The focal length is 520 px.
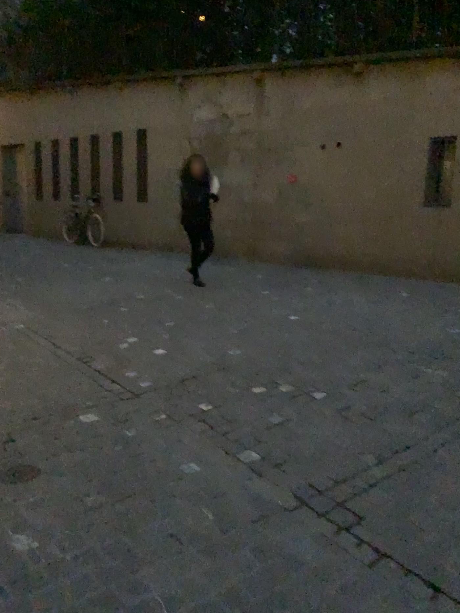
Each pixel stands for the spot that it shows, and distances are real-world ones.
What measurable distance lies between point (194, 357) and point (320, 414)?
4.62 feet

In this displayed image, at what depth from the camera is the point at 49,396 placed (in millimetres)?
3396

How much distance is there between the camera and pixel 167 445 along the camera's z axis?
2.80m

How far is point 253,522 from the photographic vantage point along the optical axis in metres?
2.15

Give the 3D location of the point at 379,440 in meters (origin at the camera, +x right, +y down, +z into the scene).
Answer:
(0.80, 0.72, 2.82)

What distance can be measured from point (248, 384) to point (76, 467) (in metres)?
1.44

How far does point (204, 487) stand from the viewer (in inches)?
95.1

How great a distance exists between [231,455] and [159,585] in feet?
3.21

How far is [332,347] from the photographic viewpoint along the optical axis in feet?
14.6

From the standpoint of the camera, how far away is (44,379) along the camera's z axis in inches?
146

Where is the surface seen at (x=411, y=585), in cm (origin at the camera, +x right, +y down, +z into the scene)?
(62, 96, 181)

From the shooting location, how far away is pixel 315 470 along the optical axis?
8.43 ft

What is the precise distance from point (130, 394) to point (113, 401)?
16cm

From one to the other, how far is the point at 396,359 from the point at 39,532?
293cm

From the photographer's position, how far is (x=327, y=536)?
2070 mm

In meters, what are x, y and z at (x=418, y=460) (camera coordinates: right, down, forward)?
(0.94, 0.77, 2.63)

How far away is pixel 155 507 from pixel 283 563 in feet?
1.98

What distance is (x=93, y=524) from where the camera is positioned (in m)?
2.09
